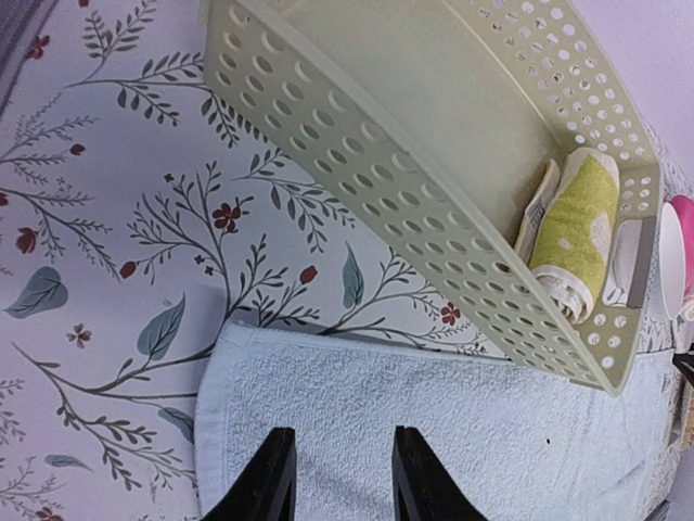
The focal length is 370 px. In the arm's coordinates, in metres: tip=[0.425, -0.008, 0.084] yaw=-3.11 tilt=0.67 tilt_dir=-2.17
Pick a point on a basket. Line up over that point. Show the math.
Basket: at (423, 107)
Spot straight below the gripper: (272, 378)
Error right in the picture: about 0.090 m
Error up in the picture: about 0.151 m
Picture right, in the arm's axes = (cos(yaw), sin(yaw)) = (cos(-3.11), sin(-3.11)) = (-1.000, -0.032)
Picture up, in the arm's axes = (-sin(yaw), cos(yaw)) = (0.032, -1.000)
Move = error right * picture right + error up * picture up = 0.090 * (-1.000, -0.032) + 0.151 * (0.032, -1.000) = (-0.085, -0.154) m
Goal = tip + move = (0.425, -0.008) + (-0.085, -0.154) = (0.340, -0.162) m
Length of the move = sqrt((-0.085)^2 + (-0.154)^2) = 0.176 m
Lined up before moving (within 0.02 m)? 0.176 >= 0.02, so no
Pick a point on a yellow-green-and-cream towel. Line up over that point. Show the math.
Yellow-green-and-cream towel: at (569, 257)
Spot straight below the gripper: (272, 378)
Error right in the picture: about 0.167 m
Error up in the picture: about 0.058 m
Picture right, in the arm's axes = (cos(yaw), sin(yaw)) = (cos(-3.11), sin(-3.11)) = (-1.000, -0.032)
Picture up, in the arm's axes = (-sin(yaw), cos(yaw)) = (0.032, -1.000)
Move = error right * picture right + error up * picture up = 0.167 * (-1.000, -0.032) + 0.058 * (0.032, -1.000) = (-0.165, -0.063) m
Goal = tip + move = (0.425, -0.008) + (-0.165, -0.063) = (0.260, -0.071) m
Length of the move = sqrt((-0.165)^2 + (-0.063)^2) = 0.177 m
Lined up before moving (within 0.02 m)? 0.177 >= 0.02, so no
